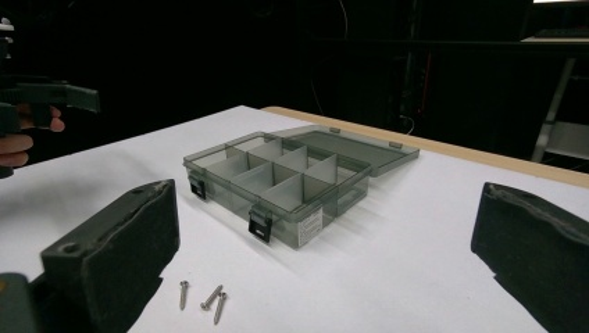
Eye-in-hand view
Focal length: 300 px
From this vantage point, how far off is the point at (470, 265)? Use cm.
Approximately 24.7 centimetres.

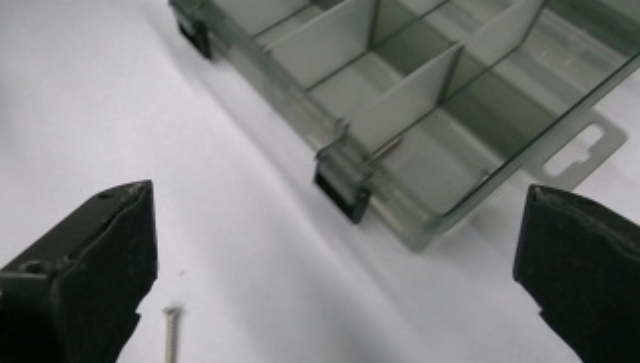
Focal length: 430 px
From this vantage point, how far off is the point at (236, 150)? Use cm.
Approximately 20.4 centimetres.

